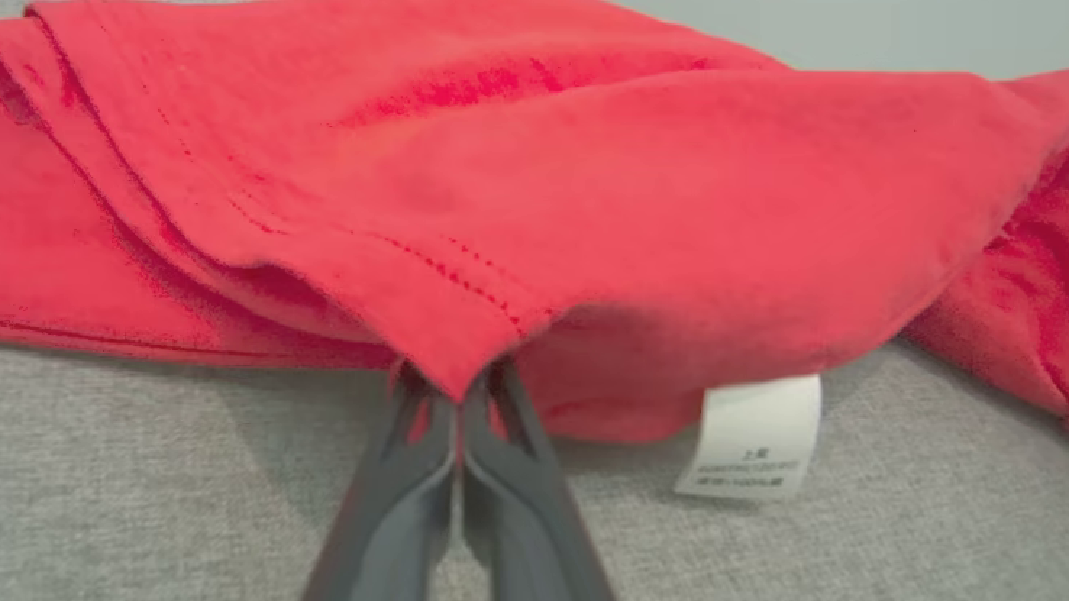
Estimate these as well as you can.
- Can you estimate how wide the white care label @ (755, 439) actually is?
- Approx. 2.4 cm.
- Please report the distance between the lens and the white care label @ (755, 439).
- Approx. 13.9 cm.
